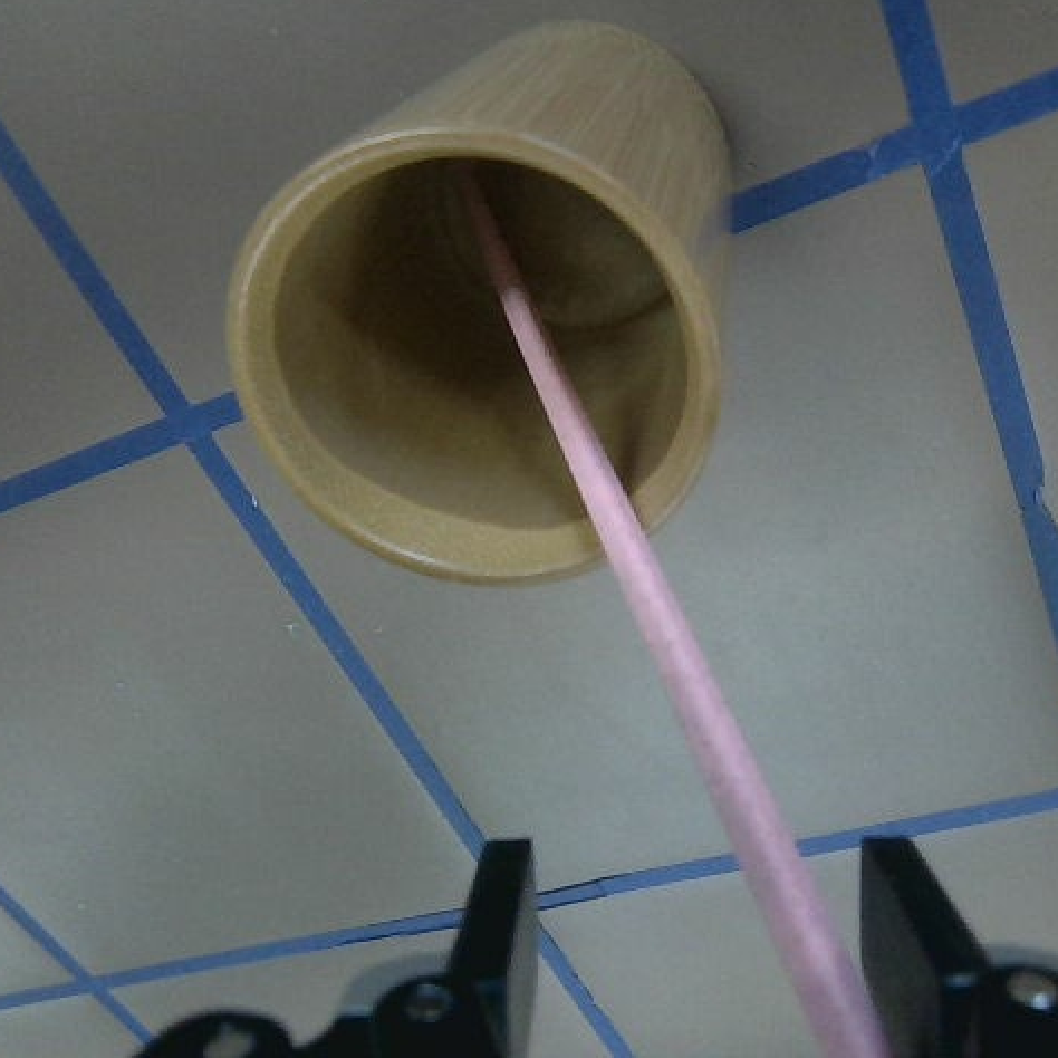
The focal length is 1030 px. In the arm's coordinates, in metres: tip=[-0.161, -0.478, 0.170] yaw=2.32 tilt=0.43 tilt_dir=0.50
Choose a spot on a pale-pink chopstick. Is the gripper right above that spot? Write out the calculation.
Pale-pink chopstick: pixel (829, 989)
Spot straight below the gripper: (721, 442)
Offset right in the picture ≈ 0.017 m
Offset up in the picture ≈ 0.013 m (as if seen from straight overhead; perspective puts the point's pixel below the landing spot)
Picture right, in the arm's axes = (cos(yaw), sin(yaw)) = (cos(2.32), sin(2.32)) = (-0.681, 0.732)
Picture up, in the arm's axes = (-sin(yaw), cos(yaw)) = (-0.732, -0.681)
Move = offset right × picture right + offset up × picture up = 0.017 × (-0.681, 0.732) + 0.013 × (-0.732, -0.681) = (-0.021, 0.004) m
New position = tip + move = (-0.161, -0.478) + (-0.021, 0.004) = (-0.182, -0.474) m
Distance to move = √((-0.021)² + 0.004²) = 0.021 m
Lined up (within 0.02 m)? 0.021 ≥ 0.02, so no
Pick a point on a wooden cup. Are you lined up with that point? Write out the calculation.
Wooden cup: pixel (382, 382)
Spot straight below the gripper: (721, 442)
Offset right in the picture ≈ -0.069 m
Offset up in the picture ≈ 0.052 m
Picture right, in the arm's axes = (cos(yaw), sin(yaw)) = (cos(2.32), sin(2.32)) = (-0.681, 0.732)
Picture up, in the arm's axes = (-sin(yaw), cos(yaw)) = (-0.732, -0.681)
Move = offset right × picture right + offset up × picture up = -0.069 × (-0.681, 0.732) + 0.052 × (-0.732, -0.681) = (0.009, -0.086) m
New position = tip + move = (-0.161, -0.478) + (0.009, -0.086) = (-0.152, -0.564) m
Distance to move = √(0.009² + (-0.086)²) = 0.086 m
Lined up (within 0.02 m)? 0.086 ≥ 0.02, so no
